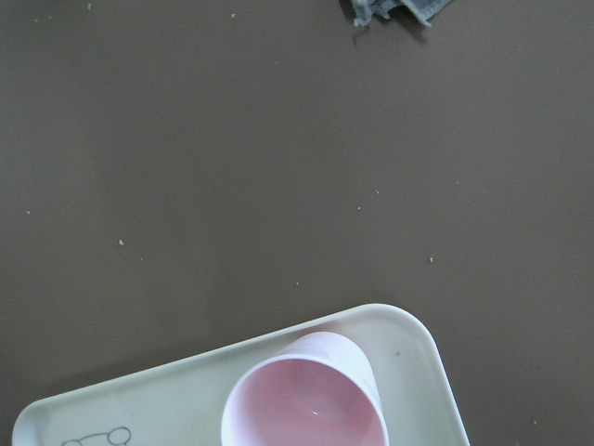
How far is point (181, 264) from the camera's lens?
29.4 cm

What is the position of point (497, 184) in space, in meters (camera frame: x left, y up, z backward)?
(-0.117, 0.022, -0.252)

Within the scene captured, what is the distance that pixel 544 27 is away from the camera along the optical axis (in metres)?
0.247

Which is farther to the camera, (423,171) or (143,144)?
(143,144)

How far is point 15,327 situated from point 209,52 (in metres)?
0.249

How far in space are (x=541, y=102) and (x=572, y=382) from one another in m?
0.162

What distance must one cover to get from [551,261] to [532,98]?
0.095 metres

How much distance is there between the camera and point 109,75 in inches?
12.00

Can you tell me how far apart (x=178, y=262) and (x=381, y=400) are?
6.30 inches

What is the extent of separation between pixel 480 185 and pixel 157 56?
23.0 cm

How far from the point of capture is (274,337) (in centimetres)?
27.7

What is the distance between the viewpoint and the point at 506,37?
25.1 centimetres

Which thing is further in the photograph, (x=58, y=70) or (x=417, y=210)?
(x=58, y=70)

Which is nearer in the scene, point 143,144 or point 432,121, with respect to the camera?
point 432,121

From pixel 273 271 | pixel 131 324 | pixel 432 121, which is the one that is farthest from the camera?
pixel 131 324

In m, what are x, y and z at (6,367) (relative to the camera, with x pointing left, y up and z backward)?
(0.222, -0.111, -0.324)

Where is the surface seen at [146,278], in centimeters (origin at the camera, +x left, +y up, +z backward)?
(10.6, -4.0, -30.0)

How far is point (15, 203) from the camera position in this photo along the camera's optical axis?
321 mm

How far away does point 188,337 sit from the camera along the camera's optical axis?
0.961ft

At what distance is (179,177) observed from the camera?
294 millimetres

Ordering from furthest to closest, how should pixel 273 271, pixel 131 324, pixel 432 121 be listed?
pixel 131 324, pixel 273 271, pixel 432 121

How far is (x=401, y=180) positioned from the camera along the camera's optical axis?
26.4cm
